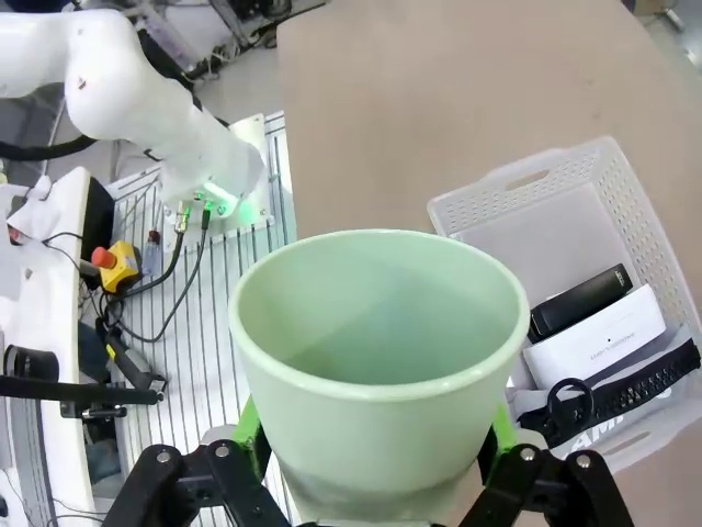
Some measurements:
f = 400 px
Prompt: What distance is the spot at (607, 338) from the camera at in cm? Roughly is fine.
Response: 28 cm

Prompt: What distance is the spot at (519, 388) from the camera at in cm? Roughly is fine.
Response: 34 cm

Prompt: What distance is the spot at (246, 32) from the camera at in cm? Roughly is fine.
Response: 185 cm

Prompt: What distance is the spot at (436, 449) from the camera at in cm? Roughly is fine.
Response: 8 cm

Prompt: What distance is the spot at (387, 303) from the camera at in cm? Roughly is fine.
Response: 14 cm

